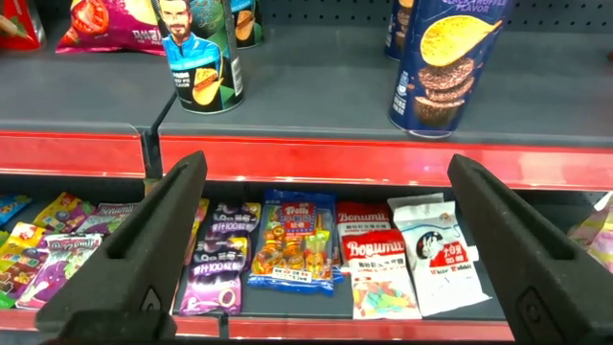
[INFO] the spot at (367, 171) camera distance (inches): 11.1
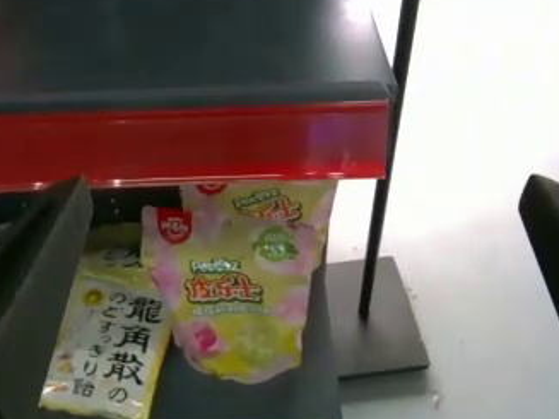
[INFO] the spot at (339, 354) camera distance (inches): 46.0
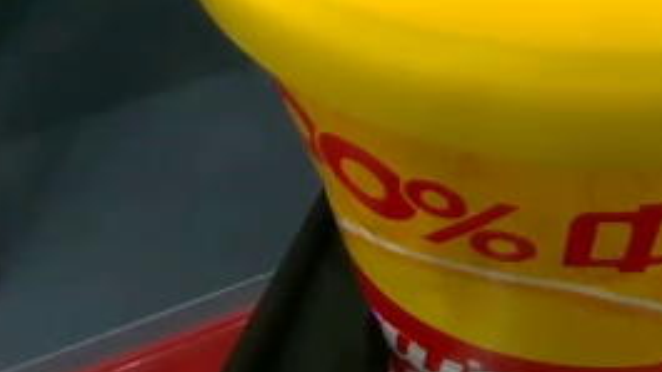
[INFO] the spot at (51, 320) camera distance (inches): 14.1
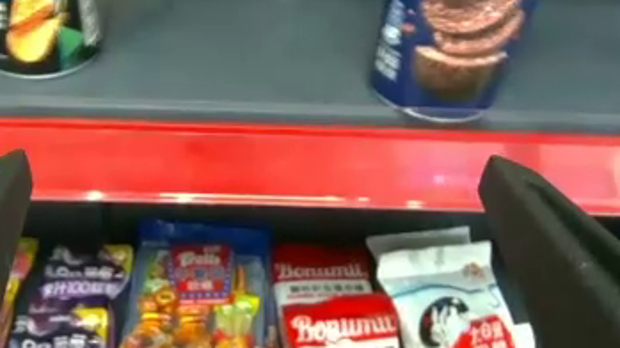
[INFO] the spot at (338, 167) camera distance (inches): 11.4
